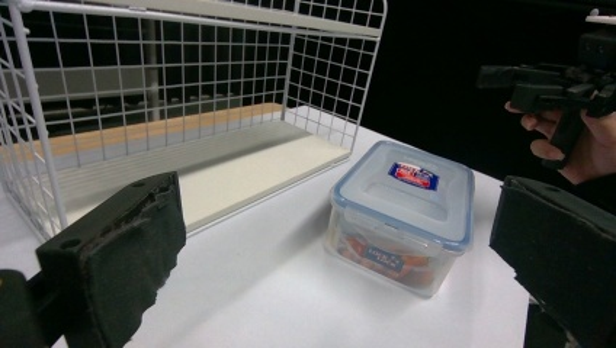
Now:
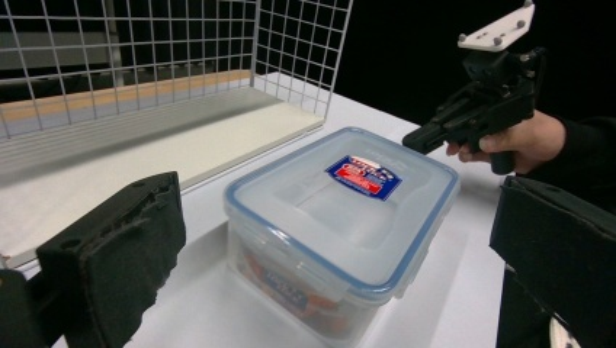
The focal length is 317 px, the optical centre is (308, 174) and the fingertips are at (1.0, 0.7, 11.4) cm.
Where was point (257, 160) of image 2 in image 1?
[290, 189]
